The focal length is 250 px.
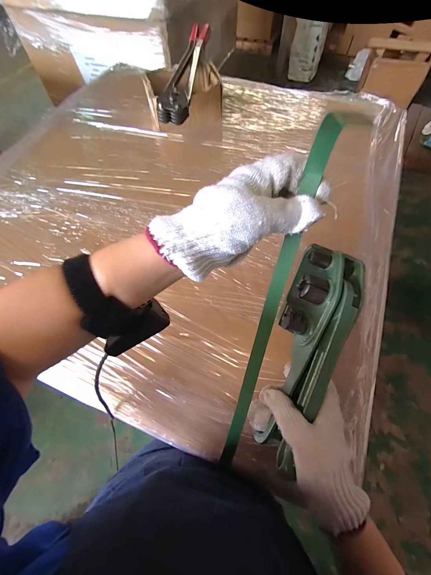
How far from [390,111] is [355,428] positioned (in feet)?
2.656

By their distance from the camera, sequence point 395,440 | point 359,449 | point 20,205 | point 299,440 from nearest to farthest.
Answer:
point 299,440 → point 359,449 → point 20,205 → point 395,440

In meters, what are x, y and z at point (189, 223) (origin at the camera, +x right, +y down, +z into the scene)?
(-0.021, -0.052, 0.203)

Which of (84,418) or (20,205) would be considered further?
(84,418)

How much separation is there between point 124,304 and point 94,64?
6.184ft

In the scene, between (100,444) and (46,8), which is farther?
(46,8)

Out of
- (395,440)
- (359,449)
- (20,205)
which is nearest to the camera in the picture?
(359,449)

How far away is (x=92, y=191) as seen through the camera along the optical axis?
0.610m

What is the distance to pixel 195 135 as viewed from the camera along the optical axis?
73.4 cm

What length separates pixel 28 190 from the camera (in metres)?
0.620

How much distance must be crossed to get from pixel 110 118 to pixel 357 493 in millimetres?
1015

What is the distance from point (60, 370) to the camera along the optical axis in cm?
37.4

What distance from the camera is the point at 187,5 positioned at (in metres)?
1.379

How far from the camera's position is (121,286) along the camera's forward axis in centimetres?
20.9

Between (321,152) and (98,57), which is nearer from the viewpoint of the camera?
(321,152)

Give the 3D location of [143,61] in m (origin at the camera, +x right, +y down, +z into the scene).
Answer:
(-0.376, -1.172, 1.300)

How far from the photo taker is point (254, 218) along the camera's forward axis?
7.92 inches

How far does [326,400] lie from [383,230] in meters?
0.408

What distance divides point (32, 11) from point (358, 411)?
2.155 metres

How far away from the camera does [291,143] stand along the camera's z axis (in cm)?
68.2

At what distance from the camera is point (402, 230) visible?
1.788 meters

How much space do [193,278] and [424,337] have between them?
5.751 feet

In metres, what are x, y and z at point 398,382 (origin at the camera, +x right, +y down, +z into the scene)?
(0.884, 0.459, 1.213)
